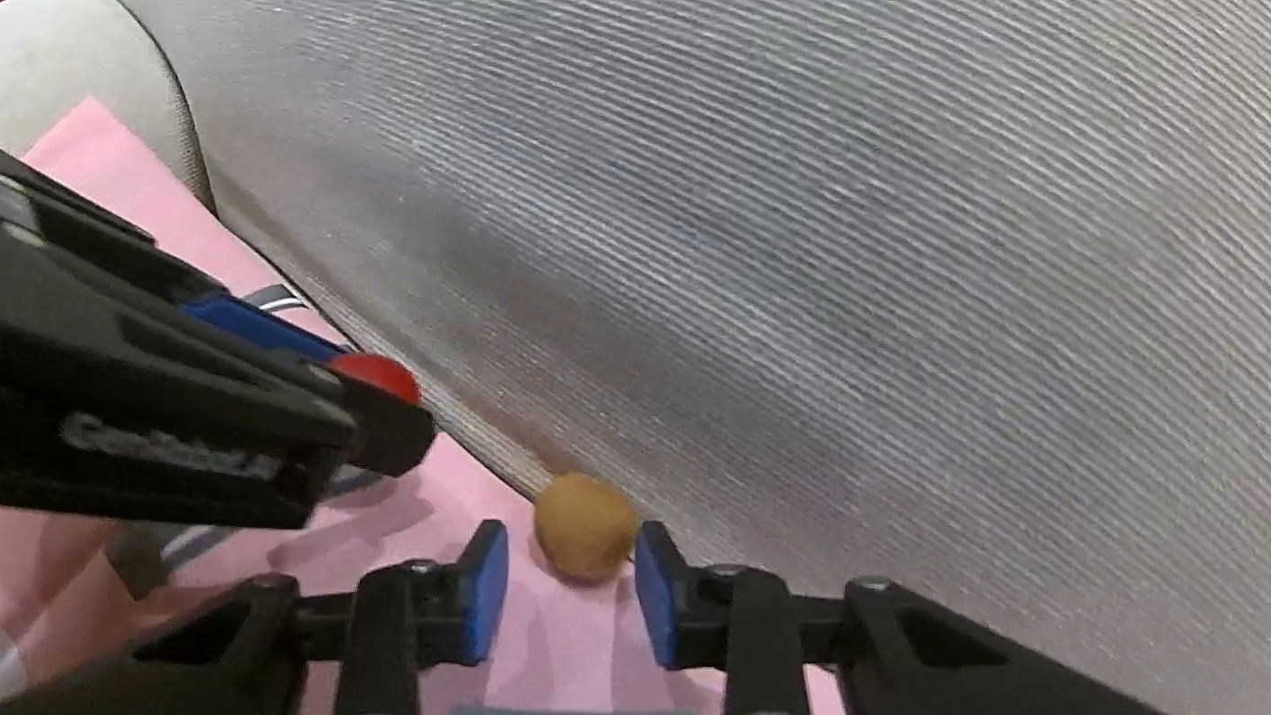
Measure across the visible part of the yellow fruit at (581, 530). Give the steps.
Physical span: about 2.4 cm
Edge pixels: (567, 576), (598, 481)
Apparent span = sqrt((598 - 567)^2 + (576 - 481)^2) = 100 px
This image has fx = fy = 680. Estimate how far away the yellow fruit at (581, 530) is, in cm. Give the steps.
Distance = focal length * physical span / apparent span = 680 * 2.4 / 100 = 16.3 cm
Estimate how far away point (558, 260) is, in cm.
15.7
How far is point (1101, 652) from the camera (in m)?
0.10
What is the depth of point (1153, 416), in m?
0.09
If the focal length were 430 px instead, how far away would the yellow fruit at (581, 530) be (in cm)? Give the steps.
Distance = focal length * physical span / apparent span = 430 * 2.4 / 100 = 10.3 cm
